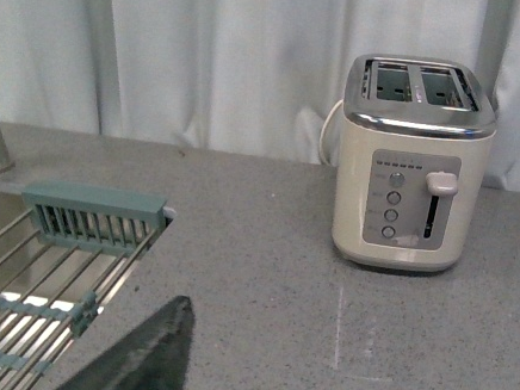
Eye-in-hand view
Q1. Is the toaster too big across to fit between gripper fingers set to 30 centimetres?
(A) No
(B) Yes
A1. (A)

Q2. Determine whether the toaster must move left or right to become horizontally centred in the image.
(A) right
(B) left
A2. (B)

